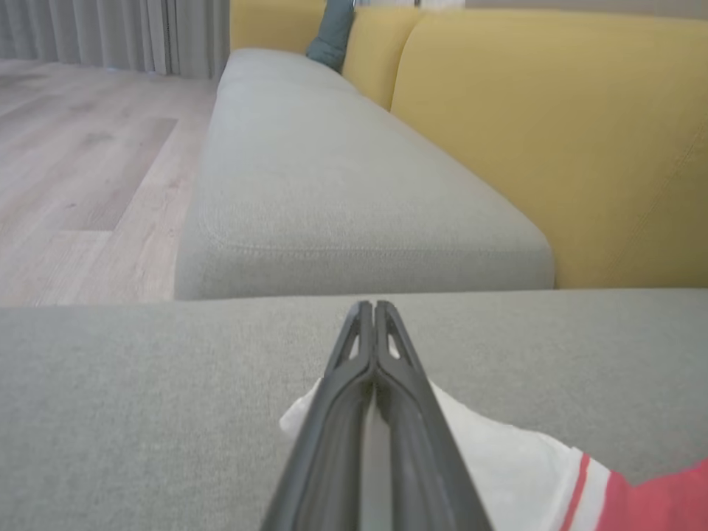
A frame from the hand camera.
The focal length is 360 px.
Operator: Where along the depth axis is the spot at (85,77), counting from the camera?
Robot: 2.514 metres
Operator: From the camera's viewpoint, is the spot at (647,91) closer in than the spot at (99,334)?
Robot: No
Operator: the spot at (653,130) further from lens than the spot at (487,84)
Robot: No
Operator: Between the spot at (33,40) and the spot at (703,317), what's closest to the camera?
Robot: The spot at (703,317)
